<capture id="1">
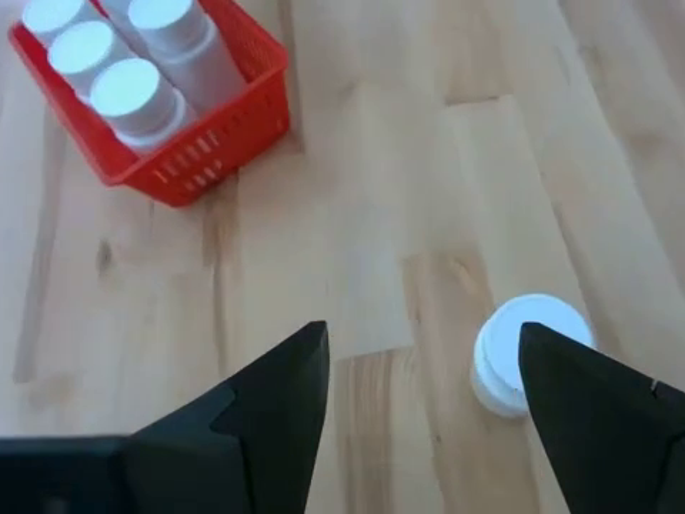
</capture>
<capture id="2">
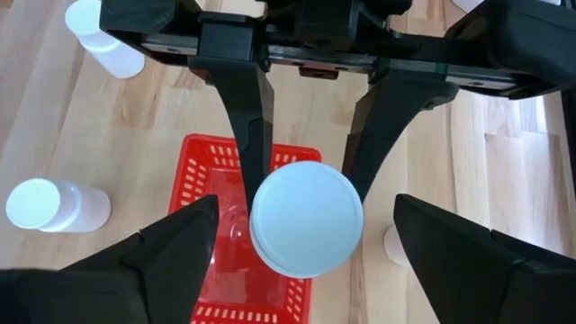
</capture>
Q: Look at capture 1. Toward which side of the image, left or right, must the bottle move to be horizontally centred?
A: right
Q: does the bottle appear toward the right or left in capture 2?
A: left
